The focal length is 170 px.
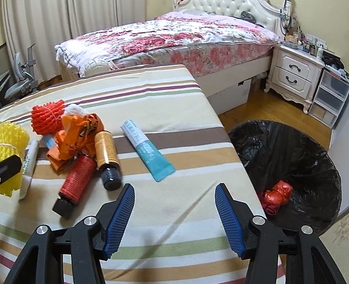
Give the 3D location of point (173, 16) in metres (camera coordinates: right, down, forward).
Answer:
(-0.023, -1.733, 1.927)

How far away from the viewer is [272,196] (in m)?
0.306

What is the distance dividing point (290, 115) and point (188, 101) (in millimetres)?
1502

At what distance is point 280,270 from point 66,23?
3039 mm

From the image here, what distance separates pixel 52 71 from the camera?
207.7 centimetres

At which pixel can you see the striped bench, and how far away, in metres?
(175, 243), 0.124 metres

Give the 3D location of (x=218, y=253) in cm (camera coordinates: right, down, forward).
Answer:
(3.5, 9.0, 11.5)

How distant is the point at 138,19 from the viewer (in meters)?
2.546

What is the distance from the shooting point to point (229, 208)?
3.48 inches

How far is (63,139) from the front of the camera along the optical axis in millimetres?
154

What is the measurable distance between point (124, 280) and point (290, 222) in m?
0.312

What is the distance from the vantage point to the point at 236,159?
18.3cm

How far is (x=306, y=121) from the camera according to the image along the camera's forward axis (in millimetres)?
1264

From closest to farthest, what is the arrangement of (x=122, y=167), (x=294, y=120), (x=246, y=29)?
1. (x=122, y=167)
2. (x=246, y=29)
3. (x=294, y=120)

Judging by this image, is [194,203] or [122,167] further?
[122,167]

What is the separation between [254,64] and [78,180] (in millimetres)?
1492

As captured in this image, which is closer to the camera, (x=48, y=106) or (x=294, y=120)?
(x=48, y=106)

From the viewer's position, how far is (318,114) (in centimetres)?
126.0
